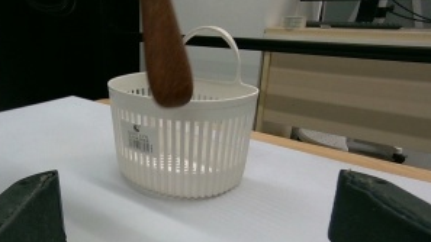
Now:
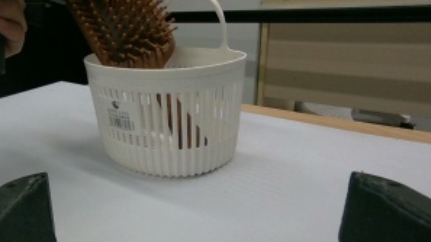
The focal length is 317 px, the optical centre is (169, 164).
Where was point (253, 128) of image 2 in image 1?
[257, 155]
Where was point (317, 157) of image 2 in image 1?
[317, 186]
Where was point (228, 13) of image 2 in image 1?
[233, 40]
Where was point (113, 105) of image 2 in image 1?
[135, 128]
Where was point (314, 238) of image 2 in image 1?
out of view
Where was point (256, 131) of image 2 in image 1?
[260, 158]
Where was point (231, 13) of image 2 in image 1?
[236, 40]
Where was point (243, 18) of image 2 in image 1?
[247, 45]
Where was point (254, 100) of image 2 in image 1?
[253, 124]
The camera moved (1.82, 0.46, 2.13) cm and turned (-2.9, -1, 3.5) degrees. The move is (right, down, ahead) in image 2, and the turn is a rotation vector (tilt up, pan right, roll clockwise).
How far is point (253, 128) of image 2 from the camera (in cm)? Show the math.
In image 1: (257, 155)
Lens distortion: small
Corrected for the turn = (257, 155) rotated by (2.9, 1, -3.5) degrees = (262, 133)
Shift in x = 262 - 253 = 9 px, too small to triangulate
Depth: about 39.7 cm
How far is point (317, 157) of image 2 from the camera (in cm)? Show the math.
In image 1: (317, 186)
Lens distortion: small
Corrected for the turn = (317, 186) rotated by (2.9, 1, -3.5) degrees = (324, 161)
Shift in x = 324 - 317 = 7 px, too small to triangulate
Depth: about 31.8 cm
